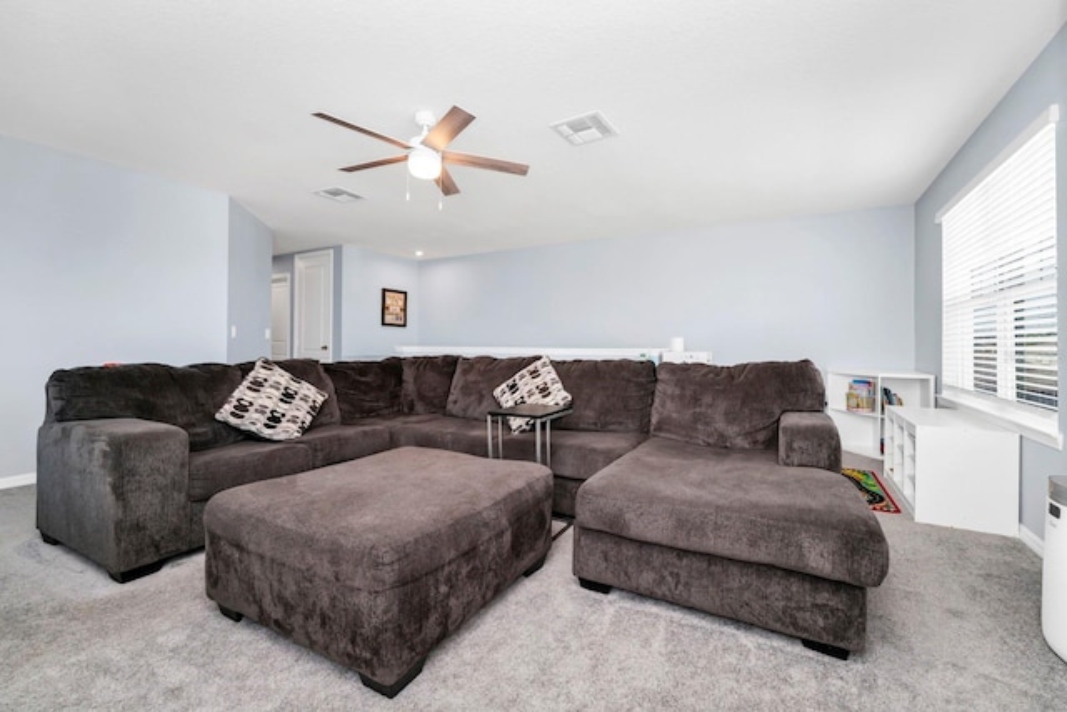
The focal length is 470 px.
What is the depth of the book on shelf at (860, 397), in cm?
449.2
